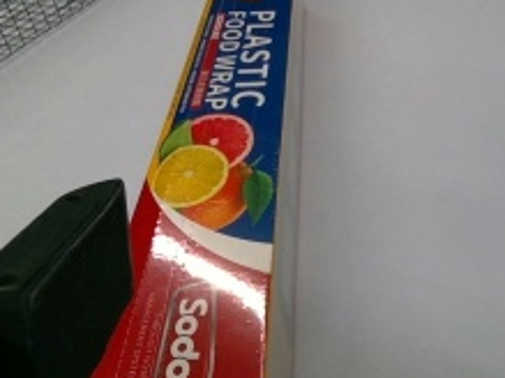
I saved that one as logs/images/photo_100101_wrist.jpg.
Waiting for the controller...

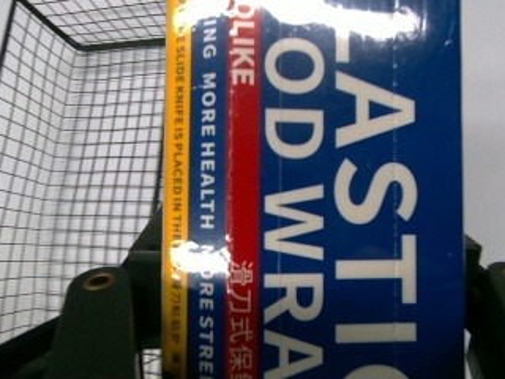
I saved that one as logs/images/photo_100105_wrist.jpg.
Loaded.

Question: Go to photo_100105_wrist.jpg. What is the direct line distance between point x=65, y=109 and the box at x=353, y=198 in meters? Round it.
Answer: 0.34 meters

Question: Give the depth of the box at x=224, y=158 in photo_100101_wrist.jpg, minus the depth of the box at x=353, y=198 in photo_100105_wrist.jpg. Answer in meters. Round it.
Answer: 0.13 meters

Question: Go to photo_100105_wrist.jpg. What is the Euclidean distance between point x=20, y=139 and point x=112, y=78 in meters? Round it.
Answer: 0.11 meters

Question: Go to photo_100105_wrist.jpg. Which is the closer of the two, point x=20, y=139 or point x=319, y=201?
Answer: point x=319, y=201

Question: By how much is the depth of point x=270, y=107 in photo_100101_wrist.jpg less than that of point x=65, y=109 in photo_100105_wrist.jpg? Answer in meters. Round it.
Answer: 0.12 meters

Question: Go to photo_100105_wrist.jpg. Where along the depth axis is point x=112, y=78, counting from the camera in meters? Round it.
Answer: 0.32 meters

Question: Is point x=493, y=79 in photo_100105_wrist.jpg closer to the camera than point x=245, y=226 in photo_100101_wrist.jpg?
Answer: no

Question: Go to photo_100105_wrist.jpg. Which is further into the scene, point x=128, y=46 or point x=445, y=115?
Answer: point x=128, y=46

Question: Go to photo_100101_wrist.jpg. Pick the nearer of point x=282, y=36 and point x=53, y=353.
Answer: point x=53, y=353

